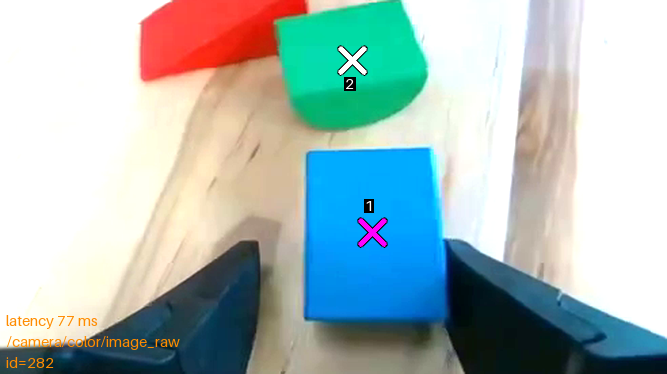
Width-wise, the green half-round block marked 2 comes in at 4 cm.
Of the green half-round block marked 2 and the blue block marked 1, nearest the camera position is the blue block.
